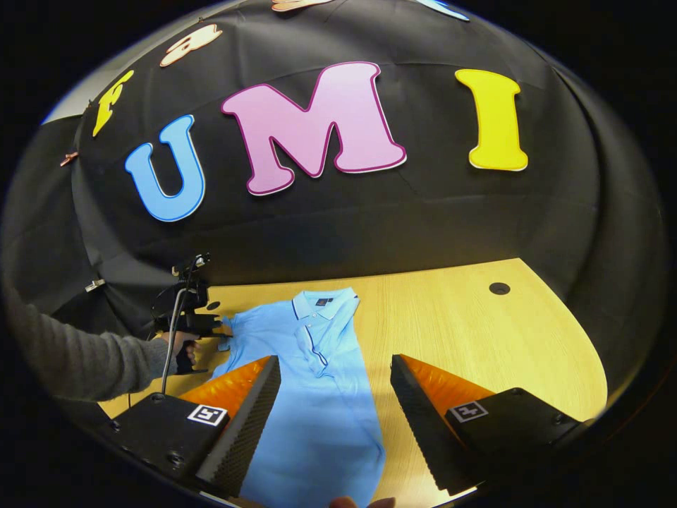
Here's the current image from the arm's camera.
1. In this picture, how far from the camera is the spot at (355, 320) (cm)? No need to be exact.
About 45 centimetres from the camera.
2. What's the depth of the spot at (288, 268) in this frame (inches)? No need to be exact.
I'd say 25 inches.
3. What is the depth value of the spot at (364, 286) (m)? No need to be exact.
Approximately 0.58 metres.
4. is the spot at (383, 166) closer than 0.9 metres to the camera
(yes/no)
Yes.
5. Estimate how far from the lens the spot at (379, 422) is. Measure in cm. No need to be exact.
It's 22 centimetres away.
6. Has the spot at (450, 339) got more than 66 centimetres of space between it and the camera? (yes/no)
No.
